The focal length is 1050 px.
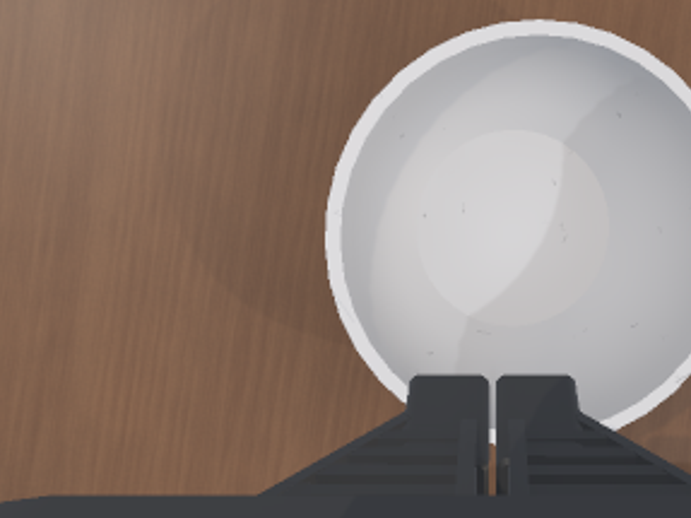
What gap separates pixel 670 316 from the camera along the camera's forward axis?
0.228 metres

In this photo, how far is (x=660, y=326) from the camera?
0.752 feet

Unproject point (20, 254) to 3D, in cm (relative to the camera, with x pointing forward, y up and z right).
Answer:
(24.3, 0.1, -7.0)

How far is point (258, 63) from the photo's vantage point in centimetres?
24.1

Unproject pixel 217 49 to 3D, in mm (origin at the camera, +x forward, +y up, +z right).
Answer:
(241, 47, -28)

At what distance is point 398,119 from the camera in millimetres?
223

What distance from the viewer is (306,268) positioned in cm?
24.5

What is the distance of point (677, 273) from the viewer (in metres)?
0.230

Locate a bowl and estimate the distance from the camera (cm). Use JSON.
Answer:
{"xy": [538, 220], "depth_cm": 24.2}

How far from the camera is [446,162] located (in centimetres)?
24.0

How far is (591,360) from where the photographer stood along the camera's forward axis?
23.5 cm
